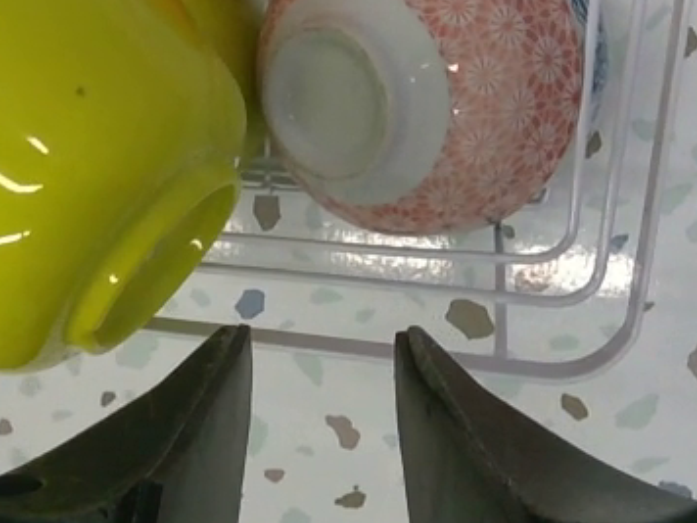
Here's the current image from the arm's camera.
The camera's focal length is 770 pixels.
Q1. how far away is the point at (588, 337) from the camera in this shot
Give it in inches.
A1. Approximately 12.6 in

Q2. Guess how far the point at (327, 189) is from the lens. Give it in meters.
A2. Approximately 0.251 m

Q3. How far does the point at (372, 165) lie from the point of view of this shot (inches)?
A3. Approximately 9.1 in

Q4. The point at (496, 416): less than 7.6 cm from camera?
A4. No

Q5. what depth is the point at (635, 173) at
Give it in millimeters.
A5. Approximately 298 mm

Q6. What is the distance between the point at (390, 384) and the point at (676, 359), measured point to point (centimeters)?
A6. Approximately 11.9 cm

